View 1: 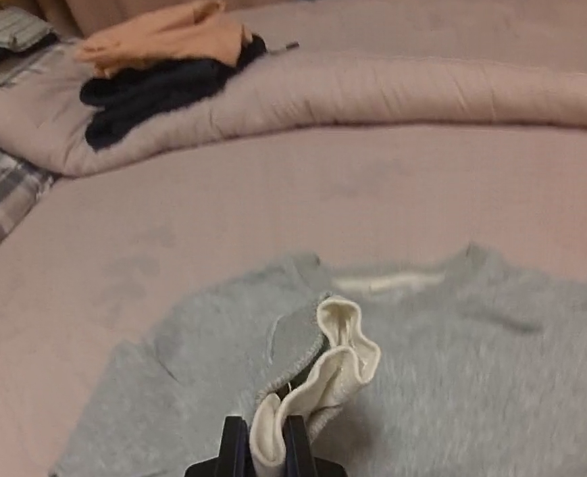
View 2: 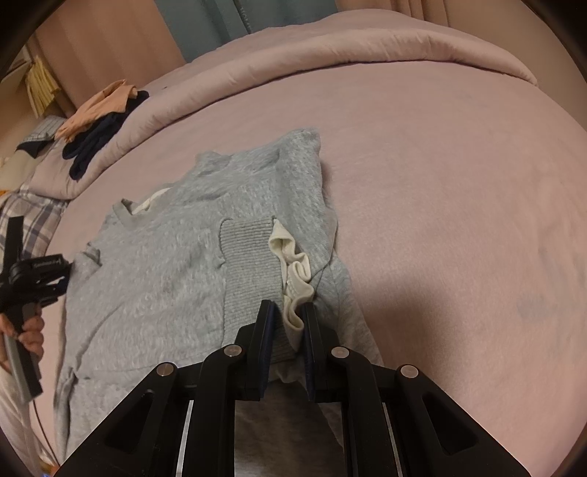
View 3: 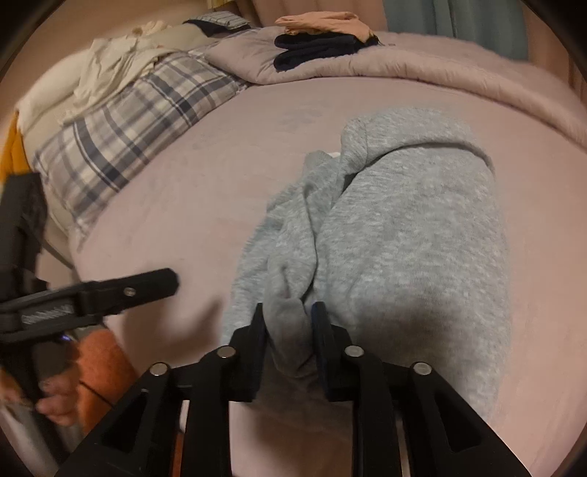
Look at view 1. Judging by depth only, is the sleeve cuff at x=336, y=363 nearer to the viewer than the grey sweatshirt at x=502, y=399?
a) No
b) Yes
b
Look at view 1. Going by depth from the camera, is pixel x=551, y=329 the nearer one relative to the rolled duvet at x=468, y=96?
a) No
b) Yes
b
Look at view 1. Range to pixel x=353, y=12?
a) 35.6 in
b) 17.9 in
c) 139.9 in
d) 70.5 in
a
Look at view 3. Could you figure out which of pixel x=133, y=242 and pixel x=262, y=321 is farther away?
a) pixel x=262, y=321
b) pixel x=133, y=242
b
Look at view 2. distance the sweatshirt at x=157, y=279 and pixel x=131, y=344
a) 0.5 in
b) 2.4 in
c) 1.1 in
b
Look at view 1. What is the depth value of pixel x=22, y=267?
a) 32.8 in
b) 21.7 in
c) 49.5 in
b
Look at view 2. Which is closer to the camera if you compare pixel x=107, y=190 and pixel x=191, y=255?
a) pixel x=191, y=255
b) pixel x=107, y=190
a
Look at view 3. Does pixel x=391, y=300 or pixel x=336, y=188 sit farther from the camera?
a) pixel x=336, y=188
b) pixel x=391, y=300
a
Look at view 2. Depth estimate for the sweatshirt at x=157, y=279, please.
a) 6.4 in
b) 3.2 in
a
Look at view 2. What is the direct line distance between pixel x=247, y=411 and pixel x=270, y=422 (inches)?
0.6 in
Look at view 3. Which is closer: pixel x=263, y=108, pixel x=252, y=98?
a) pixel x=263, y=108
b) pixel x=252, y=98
a
